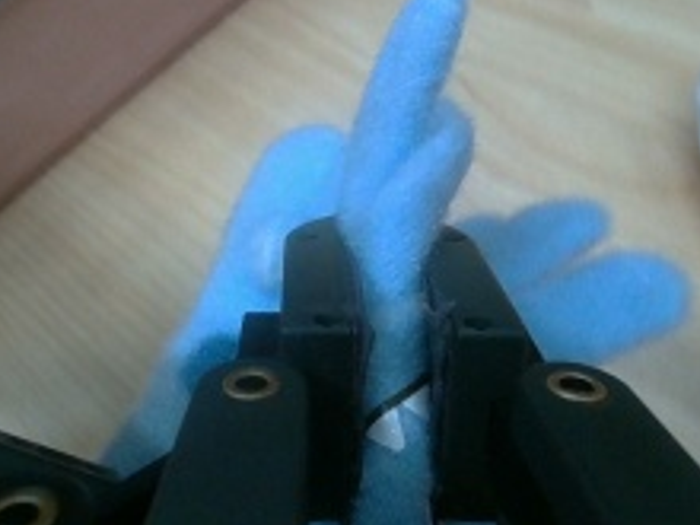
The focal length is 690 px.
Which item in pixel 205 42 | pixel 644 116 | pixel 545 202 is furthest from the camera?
pixel 205 42

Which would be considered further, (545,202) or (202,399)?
(545,202)

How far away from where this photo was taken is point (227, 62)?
0.291 m

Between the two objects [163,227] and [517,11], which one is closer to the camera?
[163,227]

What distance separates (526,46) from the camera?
271 mm

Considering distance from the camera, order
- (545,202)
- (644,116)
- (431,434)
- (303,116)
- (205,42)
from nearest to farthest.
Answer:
(431,434), (545,202), (644,116), (303,116), (205,42)

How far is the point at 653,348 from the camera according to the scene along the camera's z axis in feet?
0.664

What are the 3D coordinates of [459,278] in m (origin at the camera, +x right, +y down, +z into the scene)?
(0.014, 0.002, 0.090)

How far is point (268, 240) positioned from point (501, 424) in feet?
0.139

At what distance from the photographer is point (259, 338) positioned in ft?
0.280

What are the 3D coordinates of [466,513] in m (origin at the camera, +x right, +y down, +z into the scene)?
(0.013, 0.029, 0.081)

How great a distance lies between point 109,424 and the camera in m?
0.213

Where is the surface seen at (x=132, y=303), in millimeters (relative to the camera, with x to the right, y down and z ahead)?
(-76, 14, 235)

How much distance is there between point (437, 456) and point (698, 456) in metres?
0.134

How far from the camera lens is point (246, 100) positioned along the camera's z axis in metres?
0.278

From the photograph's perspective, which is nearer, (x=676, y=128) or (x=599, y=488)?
(x=599, y=488)

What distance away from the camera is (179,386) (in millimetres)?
91

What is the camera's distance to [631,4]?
0.897ft

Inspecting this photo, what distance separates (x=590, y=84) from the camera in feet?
0.839

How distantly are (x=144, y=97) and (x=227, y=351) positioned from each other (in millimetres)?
224

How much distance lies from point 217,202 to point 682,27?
0.185m

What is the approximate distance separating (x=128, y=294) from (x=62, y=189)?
0.062 m

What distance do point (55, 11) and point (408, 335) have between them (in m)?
0.208
